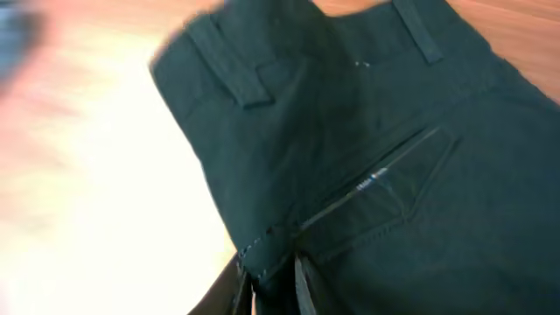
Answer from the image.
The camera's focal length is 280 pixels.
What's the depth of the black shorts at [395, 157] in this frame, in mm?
200
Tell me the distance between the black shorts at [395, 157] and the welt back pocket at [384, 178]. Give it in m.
0.017
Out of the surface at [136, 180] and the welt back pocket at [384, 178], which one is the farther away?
surface at [136, 180]
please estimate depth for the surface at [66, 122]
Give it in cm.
25.5
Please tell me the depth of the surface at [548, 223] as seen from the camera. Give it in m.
0.175
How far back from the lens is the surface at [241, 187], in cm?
21.2
